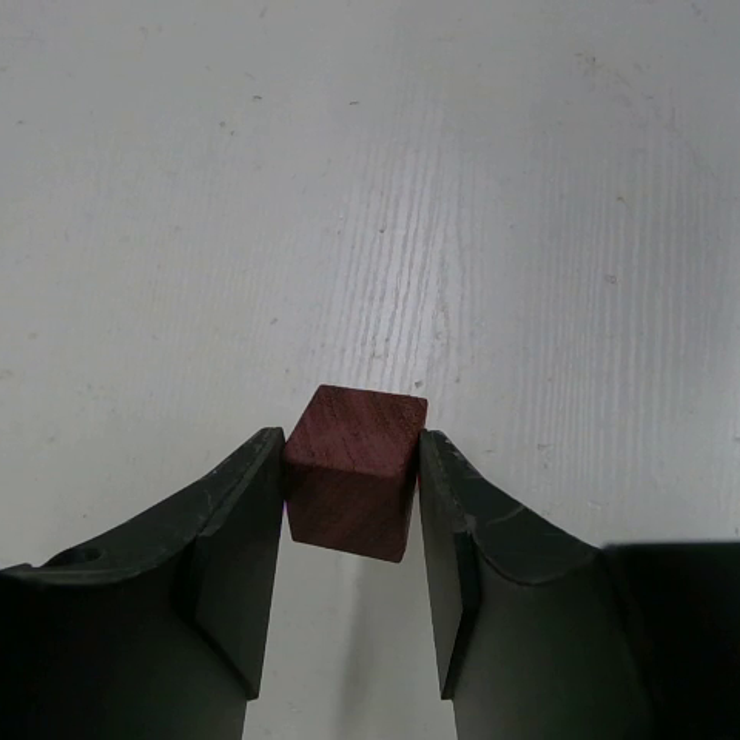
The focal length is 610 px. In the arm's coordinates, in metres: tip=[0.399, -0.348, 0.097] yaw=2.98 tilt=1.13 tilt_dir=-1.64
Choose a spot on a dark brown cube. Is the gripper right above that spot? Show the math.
Dark brown cube: pixel (358, 438)
Spot straight below the gripper: (349, 444)
Offset right in the picture ~ 0.004 m
Offset up in the picture ~ 0.001 m
Picture right, in the arm's axes = (cos(yaw), sin(yaw)) = (cos(2.98), sin(2.98)) = (-0.987, 0.161)
Picture up, in the arm's axes = (-sin(yaw), cos(yaw)) = (-0.161, -0.987)
Move = offset right * picture right + offset up * picture up = 0.004 * (-0.987, 0.161) + 0.001 * (-0.161, -0.987) = (-0.004, 0.000) m
Goal = tip + move = (0.399, -0.348) + (-0.004, 0.000) = (0.395, -0.348) m
Length of the move = sqrt((-0.004)**2 + 0.000**2) = 0.004 m
Lined up (within 0.02 m)? 0.004 < 0.02, so yes
